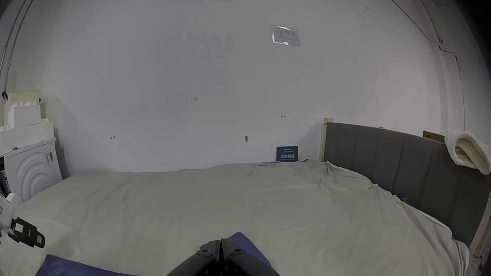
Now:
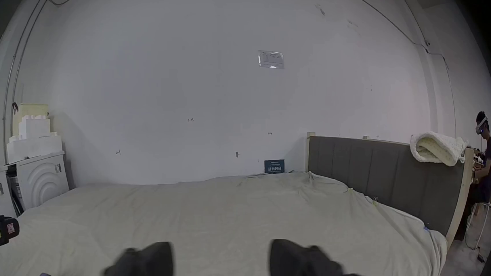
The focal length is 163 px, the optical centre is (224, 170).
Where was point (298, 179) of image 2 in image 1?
[316, 170]
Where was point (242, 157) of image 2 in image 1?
[253, 142]
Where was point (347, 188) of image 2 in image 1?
[372, 184]
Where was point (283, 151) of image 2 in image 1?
[297, 138]
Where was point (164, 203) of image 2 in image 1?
[162, 197]
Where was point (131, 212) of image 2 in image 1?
[123, 208]
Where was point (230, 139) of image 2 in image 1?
[239, 122]
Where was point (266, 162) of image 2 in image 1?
[278, 149]
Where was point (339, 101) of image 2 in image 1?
[356, 87]
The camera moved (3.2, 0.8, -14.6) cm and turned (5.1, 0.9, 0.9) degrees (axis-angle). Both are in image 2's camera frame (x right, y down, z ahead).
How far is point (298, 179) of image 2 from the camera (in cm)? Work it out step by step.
Same point in image 1: (316, 170)
Lens distortion: too large to triangulate
Depth by eye ≈ 102.1 cm
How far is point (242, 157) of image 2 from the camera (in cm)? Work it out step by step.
Same point in image 1: (253, 142)
Lens distortion: small
With the camera's turn undone = (253, 142) rotated by (-5.1, -0.9, -0.9) degrees = (250, 156)
Shift in x = 250 - 242 = 8 px, too small to triangulate
Depth by eye ≈ 127.6 cm
